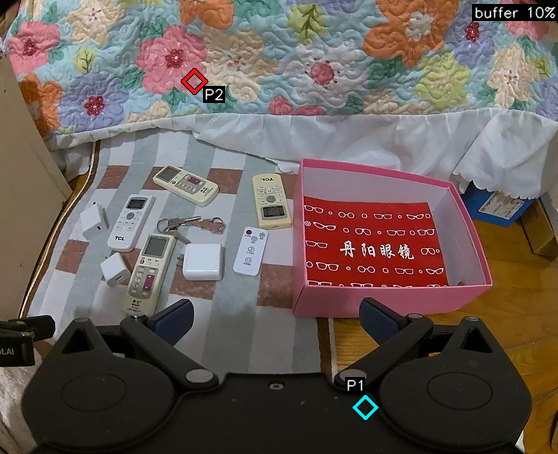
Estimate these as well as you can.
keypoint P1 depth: 1.8 in
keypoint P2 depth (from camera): 16.7 in
